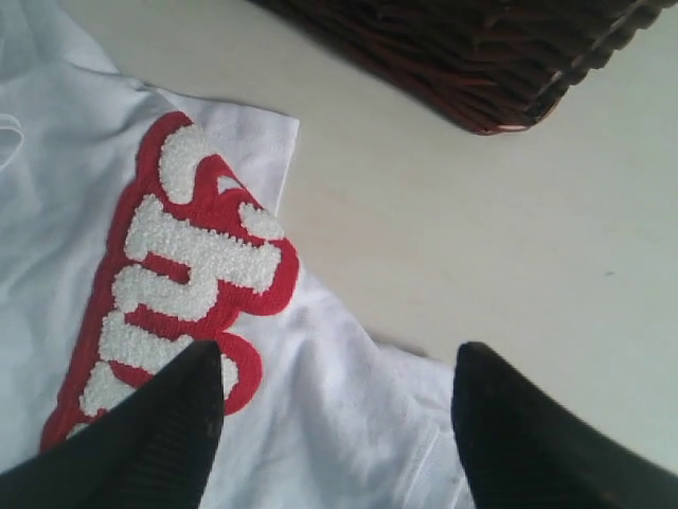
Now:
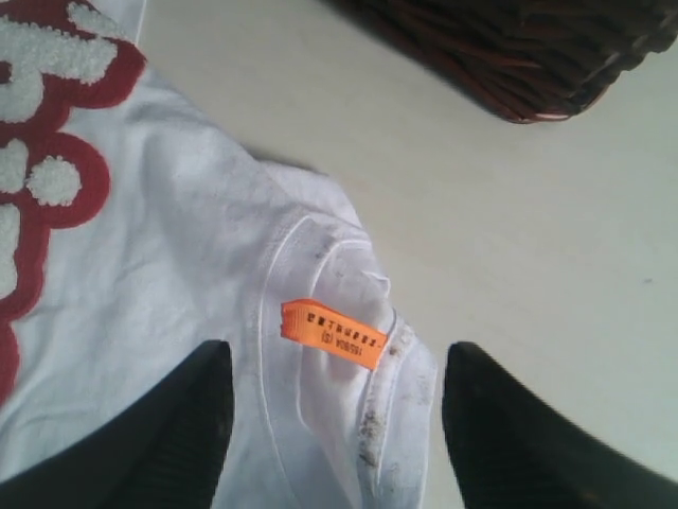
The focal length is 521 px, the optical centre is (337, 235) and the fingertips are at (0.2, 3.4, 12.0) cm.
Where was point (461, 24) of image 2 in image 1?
[424, 50]
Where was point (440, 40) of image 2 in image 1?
[406, 64]
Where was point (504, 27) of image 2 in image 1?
[461, 51]
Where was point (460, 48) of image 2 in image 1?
[425, 70]
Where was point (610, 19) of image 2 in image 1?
[549, 43]
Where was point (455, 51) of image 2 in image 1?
[421, 73]
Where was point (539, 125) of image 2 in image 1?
[502, 136]
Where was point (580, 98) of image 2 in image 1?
[535, 110]
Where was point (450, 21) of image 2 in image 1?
[414, 48]
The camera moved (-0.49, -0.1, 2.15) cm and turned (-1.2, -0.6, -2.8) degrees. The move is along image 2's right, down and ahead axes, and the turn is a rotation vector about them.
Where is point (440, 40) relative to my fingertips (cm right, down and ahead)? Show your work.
Same point in image 1: (406, 64)
Lens distortion: small
Without the rotation = (406, 64) rotated by (1.2, 0.6, 2.8) degrees = (421, 55)
Parallax in x = 421 - 440 = -19 px
Pixels from centre = 421 - 337 = 84 px
Depth = (focal length * move right - pixels from centre * move ahead) / parallax = (521 * (-0.49) - 84 * 2.15) / (-19) = (-255.29 - 180.6) / (-19) = -435.89 / (-19) = 22.9 cm
Right of the camera = (x - centre x) * depth / focal length = (440 - 337) * 22.9 / 521 = 4.5 cm
Down from the camera = (y - centre y) * depth / focal length = (40 - 235) * 22.9 / 521 = -8.6 cm
Offset = (right, down, depth) - fingertips = (4.5, -8.6, 22.9) - (0.2, 3.4, 12.0) = (4.3, -12.0, 10.9) cm
Between the fingers? no
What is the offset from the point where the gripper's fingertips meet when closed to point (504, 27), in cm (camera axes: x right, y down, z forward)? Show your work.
Same point in image 1: (461, 51)
Lens distortion: small
Without the rotation = (461, 51) rotated by (1.2, 0.6, 2.8) degrees = (477, 45)
Parallax in x = 477 - 504 = -27 px
Pixels from centre = 477 - 337 = 140 px
Depth = (focal length * move right - pixels from centre * move ahead) / parallax = (521 * (-0.49) - 140 * 2.15) / (-27) = (-255.29 - 301) / (-27) = -556.29 / (-27) = 20.6 cm
Right of the camera = (x - centre x) * depth / focal length = (504 - 337) * 20.6 / 521 = 6.6 cm
Down from the camera = (y - centre y) * depth / focal length = (27 - 235) * 20.6 / 521 = -8.2 cm
Offset = (right, down, depth) - fingertips = (6.6, -8.2, 20.6) - (0.2, 3.4, 12.0) = (6.4, -11.6, 8.6) cm
Between the fingers? no
